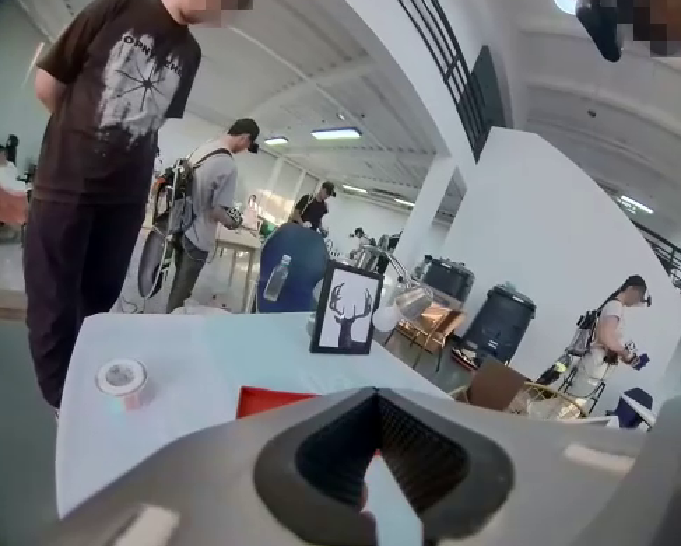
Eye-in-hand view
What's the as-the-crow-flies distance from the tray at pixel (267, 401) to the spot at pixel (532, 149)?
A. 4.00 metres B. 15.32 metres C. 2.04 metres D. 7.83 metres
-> A.
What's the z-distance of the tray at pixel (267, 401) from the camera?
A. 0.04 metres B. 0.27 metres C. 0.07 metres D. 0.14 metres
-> B.
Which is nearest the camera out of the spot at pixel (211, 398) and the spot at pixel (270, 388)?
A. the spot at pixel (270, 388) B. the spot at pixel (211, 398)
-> B.
